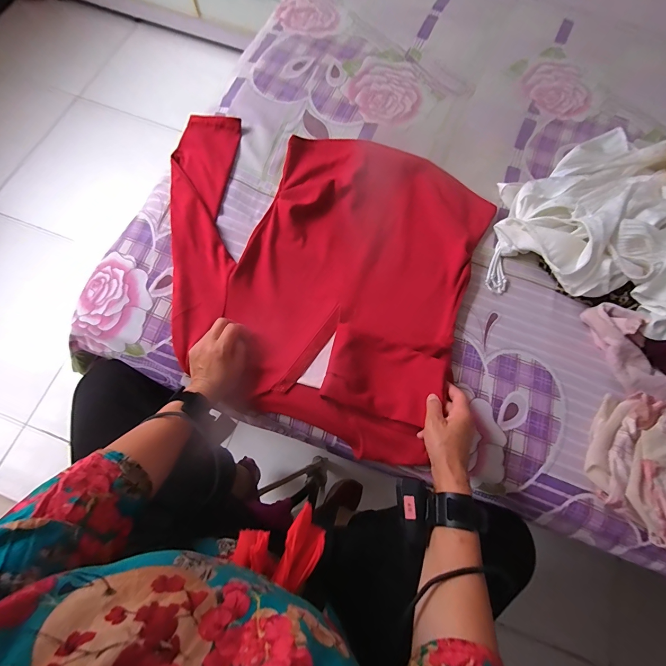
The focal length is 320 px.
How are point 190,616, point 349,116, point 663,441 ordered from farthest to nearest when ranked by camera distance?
point 349,116, point 663,441, point 190,616

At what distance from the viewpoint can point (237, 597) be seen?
248 millimetres

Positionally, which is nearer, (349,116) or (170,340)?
(170,340)

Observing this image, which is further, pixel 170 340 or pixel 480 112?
pixel 480 112

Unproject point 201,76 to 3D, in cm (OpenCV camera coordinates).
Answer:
(-61.9, -120.9, 150.2)

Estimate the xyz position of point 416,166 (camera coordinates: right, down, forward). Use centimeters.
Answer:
(16.5, -33.0, 63.4)

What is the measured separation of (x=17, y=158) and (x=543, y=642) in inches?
102.91

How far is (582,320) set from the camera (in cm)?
55.5

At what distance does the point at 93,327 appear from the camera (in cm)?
52.1

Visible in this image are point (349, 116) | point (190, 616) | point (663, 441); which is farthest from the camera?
point (349, 116)

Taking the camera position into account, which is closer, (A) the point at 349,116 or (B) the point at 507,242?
(B) the point at 507,242

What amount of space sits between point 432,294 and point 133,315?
1.643ft

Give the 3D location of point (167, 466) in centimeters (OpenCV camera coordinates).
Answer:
(-20.7, 16.7, 40.2)

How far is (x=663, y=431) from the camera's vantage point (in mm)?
485

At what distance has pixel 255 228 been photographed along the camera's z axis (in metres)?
0.57

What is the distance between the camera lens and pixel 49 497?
287 mm

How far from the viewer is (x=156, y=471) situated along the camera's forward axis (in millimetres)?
390

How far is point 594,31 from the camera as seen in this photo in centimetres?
80.3

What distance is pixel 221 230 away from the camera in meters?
0.57

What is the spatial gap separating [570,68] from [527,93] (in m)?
0.15

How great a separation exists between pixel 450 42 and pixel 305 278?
72.5 cm

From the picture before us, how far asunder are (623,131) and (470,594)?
90.9 centimetres

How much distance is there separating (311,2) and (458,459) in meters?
1.07
